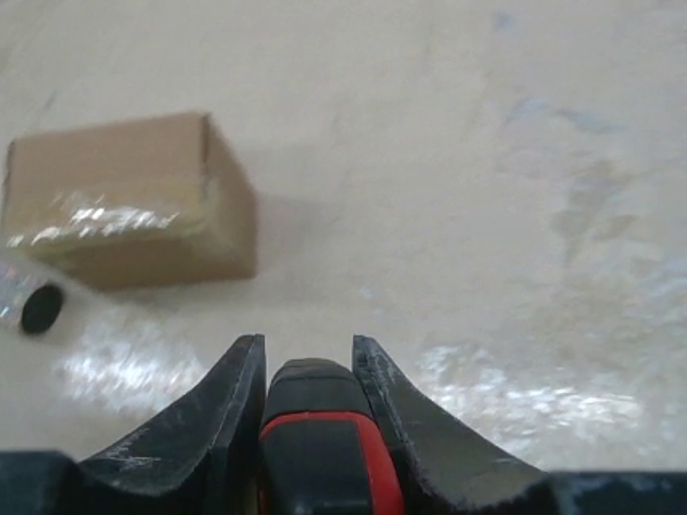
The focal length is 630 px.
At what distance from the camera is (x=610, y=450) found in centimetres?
34.2

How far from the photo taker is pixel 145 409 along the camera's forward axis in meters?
0.379

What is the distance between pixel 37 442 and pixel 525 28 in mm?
420

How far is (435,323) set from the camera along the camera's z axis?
37.7 centimetres

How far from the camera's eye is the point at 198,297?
1.312 ft

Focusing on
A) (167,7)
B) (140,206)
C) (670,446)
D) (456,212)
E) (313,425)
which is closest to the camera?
(313,425)

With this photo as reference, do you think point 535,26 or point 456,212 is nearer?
point 456,212

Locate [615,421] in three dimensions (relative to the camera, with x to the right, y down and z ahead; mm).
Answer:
(148, 90, 347)

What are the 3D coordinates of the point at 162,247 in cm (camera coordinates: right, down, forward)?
(-9.8, -0.5, 33.9)

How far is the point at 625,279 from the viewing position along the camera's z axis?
372 millimetres

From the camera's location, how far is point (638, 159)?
39.6 centimetres

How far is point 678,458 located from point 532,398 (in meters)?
0.079

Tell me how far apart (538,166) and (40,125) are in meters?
0.355

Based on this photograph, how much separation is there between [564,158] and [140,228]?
261 mm

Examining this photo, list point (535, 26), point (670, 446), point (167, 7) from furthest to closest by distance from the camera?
point (167, 7)
point (535, 26)
point (670, 446)

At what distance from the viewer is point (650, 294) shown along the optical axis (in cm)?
36.8

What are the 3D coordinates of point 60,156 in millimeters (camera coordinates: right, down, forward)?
(-149, -53, 327)

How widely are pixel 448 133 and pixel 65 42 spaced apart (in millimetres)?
306

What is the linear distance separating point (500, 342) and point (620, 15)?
241 millimetres

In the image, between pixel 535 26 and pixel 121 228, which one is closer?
pixel 121 228

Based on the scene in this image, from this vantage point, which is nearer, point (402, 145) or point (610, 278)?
point (610, 278)

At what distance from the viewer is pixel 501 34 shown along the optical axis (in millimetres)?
439

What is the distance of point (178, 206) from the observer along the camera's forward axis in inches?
12.11
